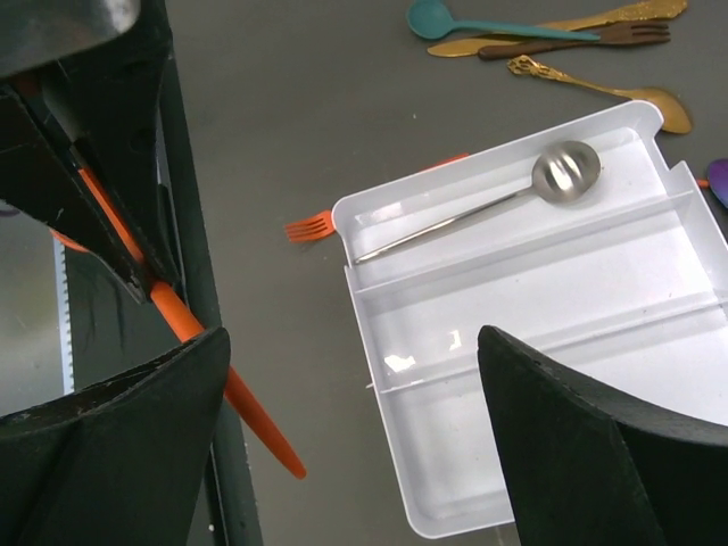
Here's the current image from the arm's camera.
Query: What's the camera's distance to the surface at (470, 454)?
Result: 34.1 cm
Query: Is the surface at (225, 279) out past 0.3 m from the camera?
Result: yes
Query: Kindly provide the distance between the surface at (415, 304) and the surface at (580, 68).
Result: 26.1 cm
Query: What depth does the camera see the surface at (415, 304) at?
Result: 37.6 cm
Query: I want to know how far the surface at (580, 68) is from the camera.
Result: 39.9 cm
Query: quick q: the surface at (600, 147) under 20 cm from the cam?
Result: no
